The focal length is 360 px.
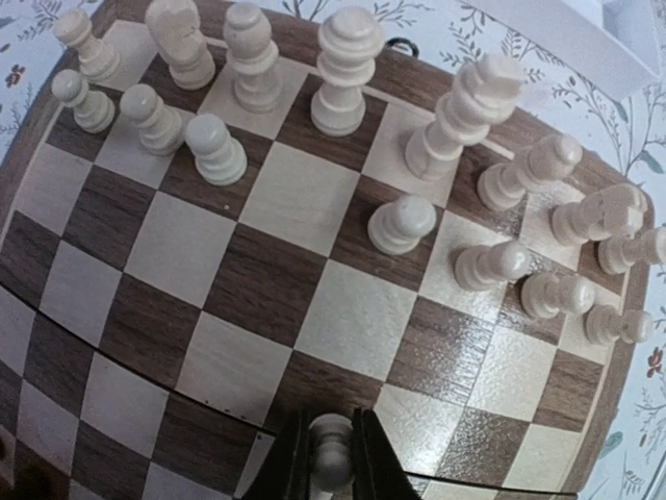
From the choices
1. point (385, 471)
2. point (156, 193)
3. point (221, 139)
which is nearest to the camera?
point (385, 471)

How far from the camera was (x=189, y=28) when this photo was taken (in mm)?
87

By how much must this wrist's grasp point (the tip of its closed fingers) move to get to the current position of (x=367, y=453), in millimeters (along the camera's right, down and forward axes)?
(8, -5, -24)

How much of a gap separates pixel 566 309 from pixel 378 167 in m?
0.076

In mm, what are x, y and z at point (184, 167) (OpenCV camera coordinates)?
(-48, -26, 109)

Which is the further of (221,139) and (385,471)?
(221,139)

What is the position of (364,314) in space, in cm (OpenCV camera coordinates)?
(1.1, 2.1, 10.7)

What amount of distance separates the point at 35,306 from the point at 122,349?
0.137 ft

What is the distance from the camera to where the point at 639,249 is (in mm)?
95

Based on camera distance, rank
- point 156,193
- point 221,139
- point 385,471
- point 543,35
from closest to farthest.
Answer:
point 385,471
point 221,139
point 156,193
point 543,35

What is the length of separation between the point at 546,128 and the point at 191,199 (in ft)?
0.456

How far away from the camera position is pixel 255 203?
109 mm

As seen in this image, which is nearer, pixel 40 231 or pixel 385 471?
pixel 385 471

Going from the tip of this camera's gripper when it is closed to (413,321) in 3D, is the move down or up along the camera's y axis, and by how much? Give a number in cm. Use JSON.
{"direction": "up", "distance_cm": 2.8}

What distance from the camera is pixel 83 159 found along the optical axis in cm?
10.7

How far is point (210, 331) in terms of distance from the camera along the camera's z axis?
0.338 ft

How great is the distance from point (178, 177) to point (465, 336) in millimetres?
108

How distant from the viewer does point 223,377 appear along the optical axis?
3.99 inches

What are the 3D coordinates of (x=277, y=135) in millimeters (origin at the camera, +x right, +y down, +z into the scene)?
(-17, -36, 113)

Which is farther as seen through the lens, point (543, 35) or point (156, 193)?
point (543, 35)

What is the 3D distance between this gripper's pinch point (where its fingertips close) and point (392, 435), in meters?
0.024

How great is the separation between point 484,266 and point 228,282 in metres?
0.076

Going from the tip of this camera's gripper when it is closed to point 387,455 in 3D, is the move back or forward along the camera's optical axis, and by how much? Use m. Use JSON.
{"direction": "back", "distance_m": 0.026}

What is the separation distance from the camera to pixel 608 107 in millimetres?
157

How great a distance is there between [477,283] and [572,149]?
4.9 centimetres

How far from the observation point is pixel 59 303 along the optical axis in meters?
0.100

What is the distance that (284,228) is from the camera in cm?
10.9
